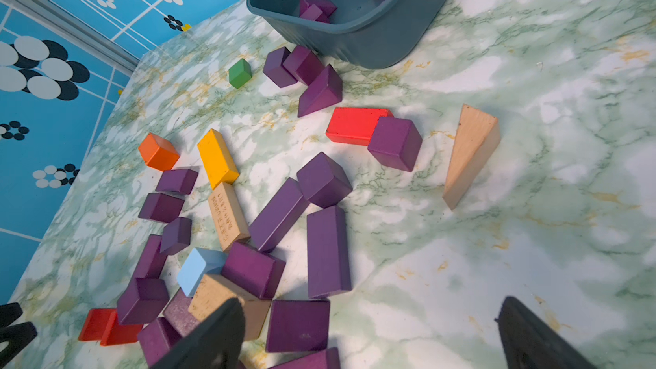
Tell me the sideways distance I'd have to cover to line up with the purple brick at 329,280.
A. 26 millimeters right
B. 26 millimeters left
B.
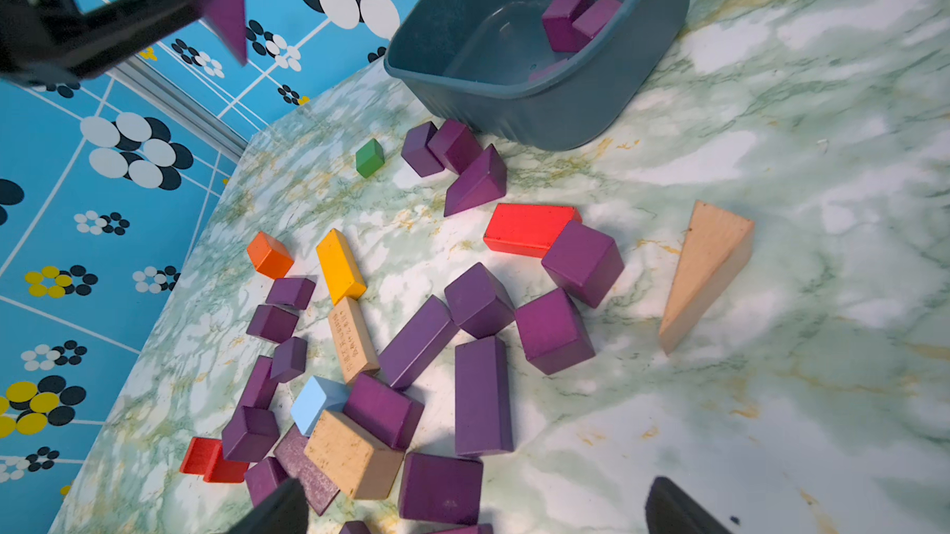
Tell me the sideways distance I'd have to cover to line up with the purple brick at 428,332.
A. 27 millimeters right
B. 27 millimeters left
B.
